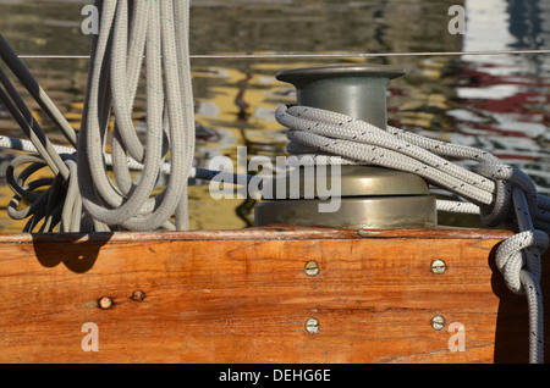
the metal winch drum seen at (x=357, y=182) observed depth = 86.6 centimetres.
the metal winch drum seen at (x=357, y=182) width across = 12.5 centimetres.
